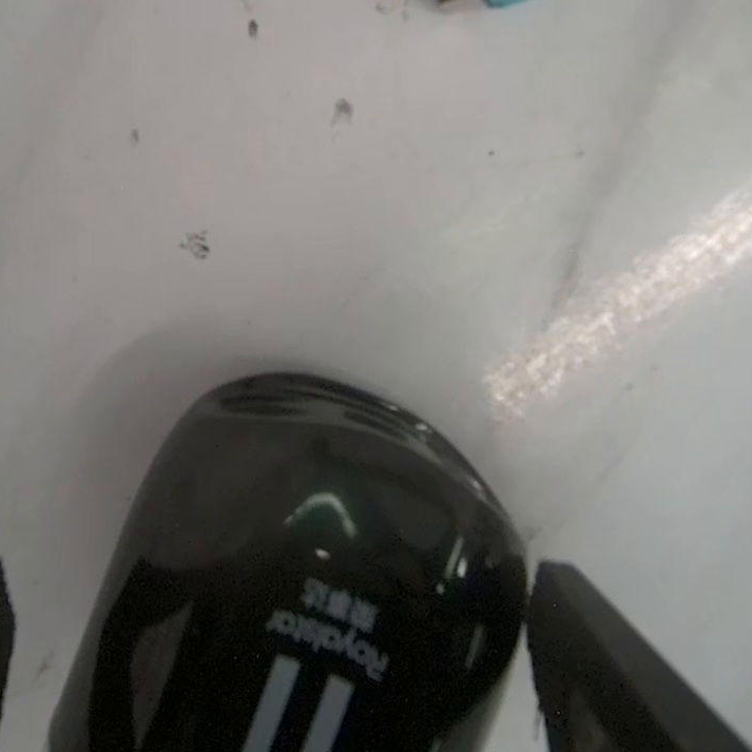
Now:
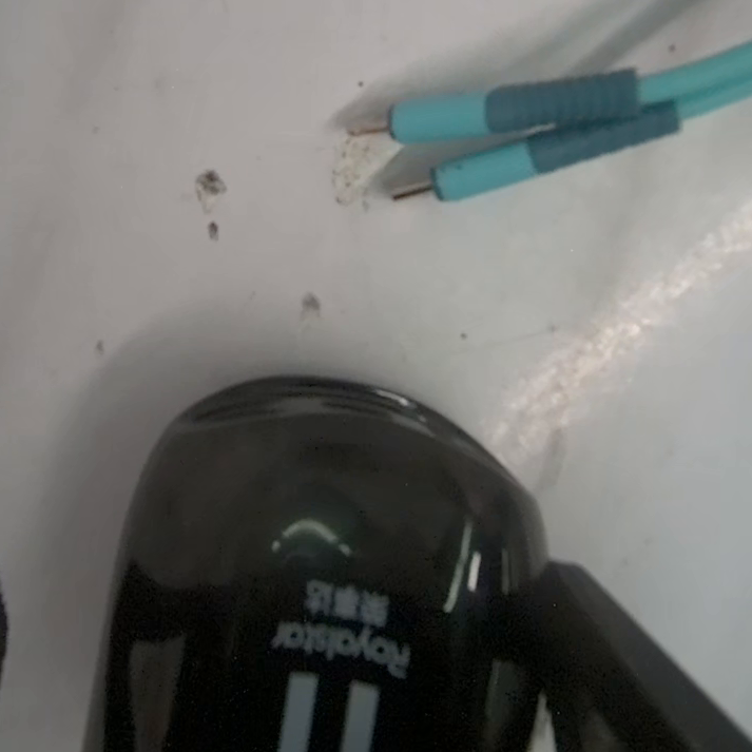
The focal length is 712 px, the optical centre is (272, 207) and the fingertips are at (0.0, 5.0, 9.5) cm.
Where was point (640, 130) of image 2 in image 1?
out of view
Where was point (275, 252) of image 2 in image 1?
[312, 55]
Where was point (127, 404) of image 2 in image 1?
[157, 194]
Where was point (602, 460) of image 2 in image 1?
[613, 288]
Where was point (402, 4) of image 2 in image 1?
out of view
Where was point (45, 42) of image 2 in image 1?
out of view
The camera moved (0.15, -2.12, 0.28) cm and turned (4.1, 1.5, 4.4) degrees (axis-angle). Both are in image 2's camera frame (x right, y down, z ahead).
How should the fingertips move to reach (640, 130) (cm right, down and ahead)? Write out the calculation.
In image 1: out of view, so can't triangulate
Depth ≈ 10.0 cm
Right of the camera = (x - centre x) * depth / focal length = (640 - 272) * 10.0 / 712 = 5.2 cm
Down from the camera = (y - centre y) * depth / focal length = (130 - 207) * 10.0 / 712 = -1.1 cm
From the fingertips = (right, down, depth) - fingertips = (5.2, -1.1, 10.0) - (0.0, 5.0, 9.5) = (5.2, -6.1, 0.5) cm
Is that point where the fingertips would close? no
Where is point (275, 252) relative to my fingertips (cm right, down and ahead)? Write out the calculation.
In image 1: (312, 55)
Lens distortion: small, but non-square pixels can throw off triangulation
Depth ≈ 11.0 cm
Right of the camera = (x - centre x) * depth / focal length = (275 - 272) * 11.0 / 712 = 0.0 cm
Down from the camera = (y - centre y) * depth / focal length = (252 - 207) * 11.0 / 712 = 0.7 cm
From the fingertips = (right, down, depth) - fingertips = (0.0, 0.7, 11.0) - (0.0, 5.0, 9.5) = (0.0, -4.3, 1.5) cm
Is that point where the fingertips would close? no
